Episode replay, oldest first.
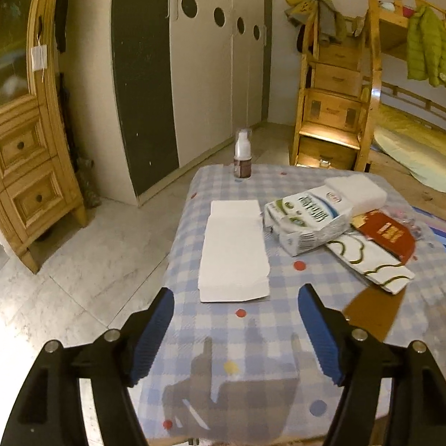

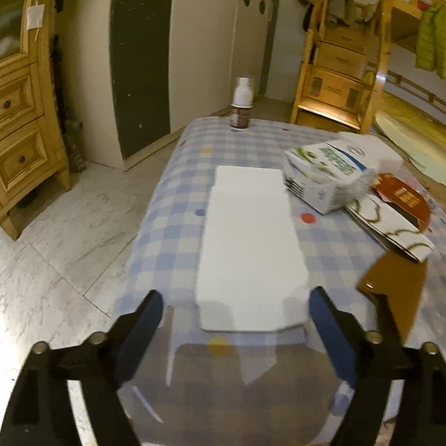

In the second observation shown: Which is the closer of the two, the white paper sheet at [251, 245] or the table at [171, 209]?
The white paper sheet sits closer.
